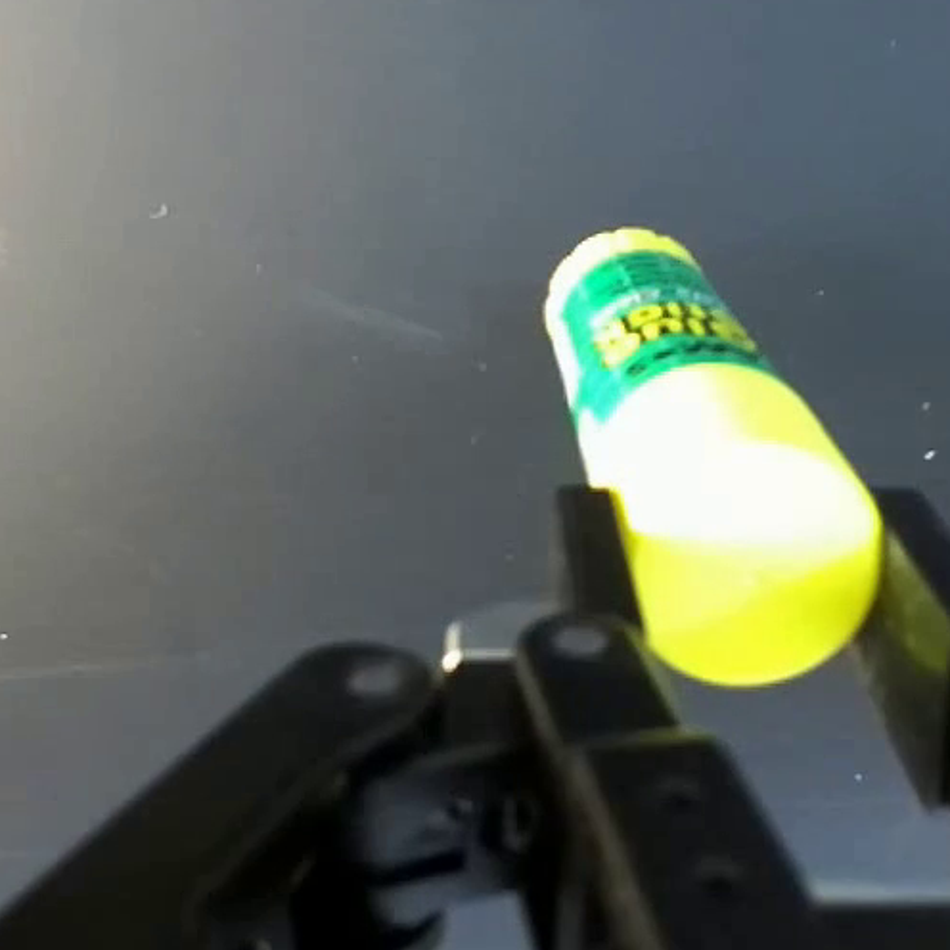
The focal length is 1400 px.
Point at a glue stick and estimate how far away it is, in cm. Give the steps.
Pixel: (721, 468)
Opposite edges: (606, 488), (811, 412)
Span in the image = √((811 − 606)² + (488 − 412)²) = 219 px
Real span ≈ 2.7 cm
Depth = focal length × real span ÷ span in the image = 1400 × 2.7 ÷ 219 = 17.3 cm
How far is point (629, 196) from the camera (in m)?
0.319
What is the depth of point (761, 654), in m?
0.163
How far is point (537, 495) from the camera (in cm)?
34.9
